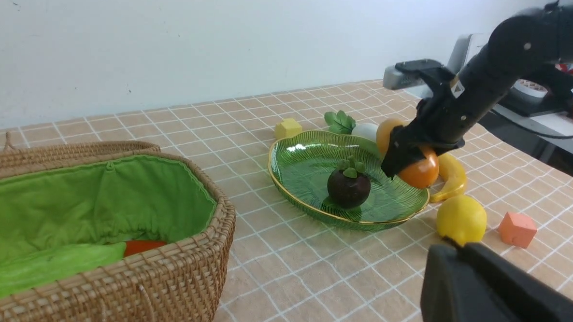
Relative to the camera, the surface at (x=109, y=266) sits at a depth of 32.9cm.
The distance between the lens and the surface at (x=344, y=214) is 64.9cm.
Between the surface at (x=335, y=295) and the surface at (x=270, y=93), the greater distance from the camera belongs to the surface at (x=270, y=93).
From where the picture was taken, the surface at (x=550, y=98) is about 134.1cm away.
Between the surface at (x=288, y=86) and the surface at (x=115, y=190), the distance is 64.0cm.
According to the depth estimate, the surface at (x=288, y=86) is 104.5cm from the camera.
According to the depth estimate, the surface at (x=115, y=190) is 47.1cm from the camera.
